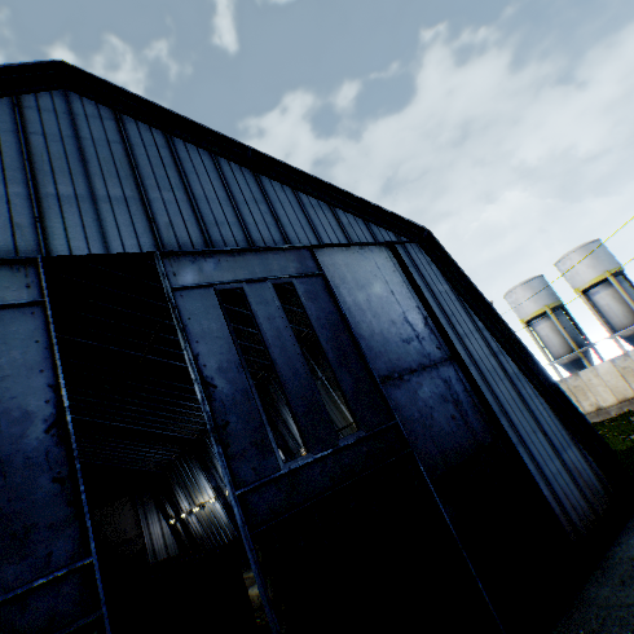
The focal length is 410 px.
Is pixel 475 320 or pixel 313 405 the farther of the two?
pixel 475 320

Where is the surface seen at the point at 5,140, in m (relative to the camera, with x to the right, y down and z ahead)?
(-7.17, -4.07, 8.90)

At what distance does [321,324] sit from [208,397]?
3.74 metres

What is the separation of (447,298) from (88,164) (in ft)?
39.1

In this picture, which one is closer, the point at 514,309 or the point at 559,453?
the point at 559,453

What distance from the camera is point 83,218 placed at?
8995 millimetres

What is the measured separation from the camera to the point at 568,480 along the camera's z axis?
13.3m

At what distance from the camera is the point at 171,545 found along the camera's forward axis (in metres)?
48.0

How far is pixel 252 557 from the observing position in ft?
24.4

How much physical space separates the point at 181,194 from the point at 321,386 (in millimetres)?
14801

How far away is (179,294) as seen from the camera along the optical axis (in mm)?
9157

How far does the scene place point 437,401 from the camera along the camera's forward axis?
12023mm

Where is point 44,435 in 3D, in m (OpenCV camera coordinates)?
(-4.40, 1.89, 6.65)

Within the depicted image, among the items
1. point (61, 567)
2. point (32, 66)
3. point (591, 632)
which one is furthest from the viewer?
point (32, 66)

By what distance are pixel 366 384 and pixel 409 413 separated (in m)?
1.49

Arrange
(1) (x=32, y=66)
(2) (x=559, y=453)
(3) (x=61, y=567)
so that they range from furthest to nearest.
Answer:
(2) (x=559, y=453), (1) (x=32, y=66), (3) (x=61, y=567)

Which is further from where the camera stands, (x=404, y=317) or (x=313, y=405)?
(x=404, y=317)

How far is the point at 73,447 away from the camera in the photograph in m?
6.72

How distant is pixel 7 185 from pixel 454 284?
45.2 feet

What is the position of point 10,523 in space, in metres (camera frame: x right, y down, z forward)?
(-4.37, 2.93, 5.97)

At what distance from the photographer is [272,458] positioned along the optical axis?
849 centimetres

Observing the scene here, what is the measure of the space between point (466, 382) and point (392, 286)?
145 inches

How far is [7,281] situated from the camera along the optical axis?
24.3ft
